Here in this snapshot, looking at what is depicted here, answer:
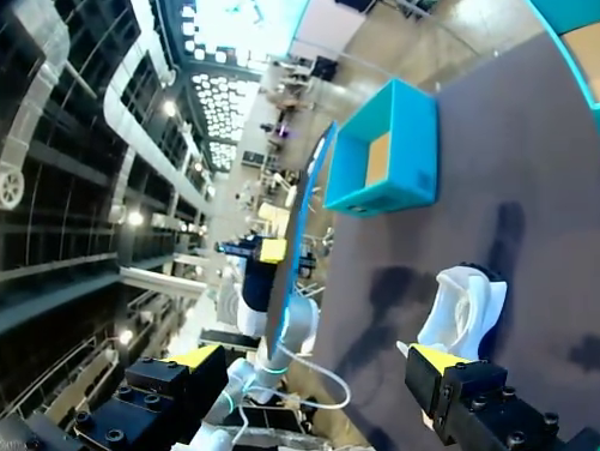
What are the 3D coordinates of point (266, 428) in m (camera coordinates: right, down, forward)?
(-0.409, 2.145, 2.043)

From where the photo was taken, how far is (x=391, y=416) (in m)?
0.441

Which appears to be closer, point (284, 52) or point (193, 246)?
point (284, 52)

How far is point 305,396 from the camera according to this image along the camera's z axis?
2757 mm

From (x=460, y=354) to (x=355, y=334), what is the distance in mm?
489

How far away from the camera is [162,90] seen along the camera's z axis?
5.720 m

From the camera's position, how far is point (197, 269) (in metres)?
6.888

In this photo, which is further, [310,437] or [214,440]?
[310,437]

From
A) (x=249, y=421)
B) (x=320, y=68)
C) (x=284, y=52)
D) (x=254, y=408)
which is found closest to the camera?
(x=284, y=52)

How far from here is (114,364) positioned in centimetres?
465.2

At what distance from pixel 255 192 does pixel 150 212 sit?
3.237 meters

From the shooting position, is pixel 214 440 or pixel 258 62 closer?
pixel 214 440

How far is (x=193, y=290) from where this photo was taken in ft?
19.503

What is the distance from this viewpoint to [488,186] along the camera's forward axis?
0.373 meters

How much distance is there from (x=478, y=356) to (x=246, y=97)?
308.53 inches

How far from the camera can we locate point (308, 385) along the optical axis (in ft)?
9.187

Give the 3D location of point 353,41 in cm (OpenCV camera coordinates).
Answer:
(105.3, -404.7, 432.5)

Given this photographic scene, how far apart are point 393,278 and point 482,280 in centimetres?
32.1

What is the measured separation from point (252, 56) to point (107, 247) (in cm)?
635.5

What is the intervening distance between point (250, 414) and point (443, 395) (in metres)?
3.339

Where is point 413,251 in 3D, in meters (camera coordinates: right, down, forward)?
(0.270, 0.057, 0.555)

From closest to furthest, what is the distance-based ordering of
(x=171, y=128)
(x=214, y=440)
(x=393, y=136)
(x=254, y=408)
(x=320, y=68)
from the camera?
1. (x=214, y=440)
2. (x=393, y=136)
3. (x=254, y=408)
4. (x=320, y=68)
5. (x=171, y=128)

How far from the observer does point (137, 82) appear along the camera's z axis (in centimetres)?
456.0
